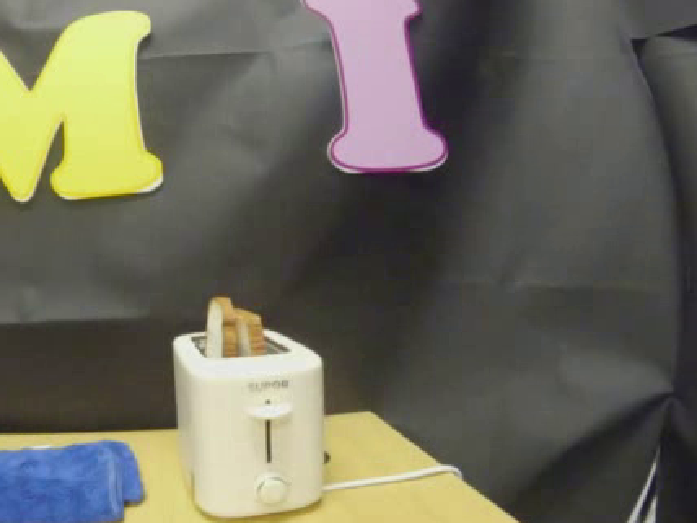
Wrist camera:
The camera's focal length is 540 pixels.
From the viewpoint of this photo, the white toaster at (251,426) is 0.42 meters away.
The image puts the spot at (219,80) at a depth of 0.65 meters.
The distance of the white toaster at (251,426) from the spot at (20,144) is about 0.53 meters.
The z-distance from the camera to the spot at (20,144) is 0.62 meters.
Straight-line distance, the spot at (222,388) to the spot at (526,121): 0.55 meters.
